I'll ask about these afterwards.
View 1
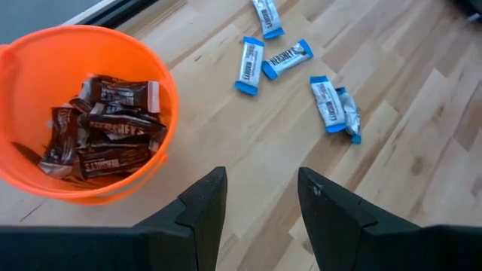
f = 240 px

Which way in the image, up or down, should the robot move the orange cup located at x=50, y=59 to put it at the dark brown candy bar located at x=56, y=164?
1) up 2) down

2

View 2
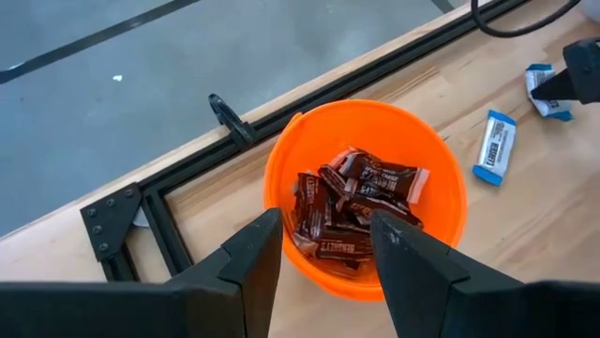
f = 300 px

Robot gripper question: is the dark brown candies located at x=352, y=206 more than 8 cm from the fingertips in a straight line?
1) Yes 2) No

1

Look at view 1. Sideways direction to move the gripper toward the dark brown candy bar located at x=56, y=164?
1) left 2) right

1

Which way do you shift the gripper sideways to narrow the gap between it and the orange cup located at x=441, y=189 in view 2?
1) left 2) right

2

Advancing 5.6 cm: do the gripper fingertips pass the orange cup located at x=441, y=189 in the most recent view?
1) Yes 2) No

2

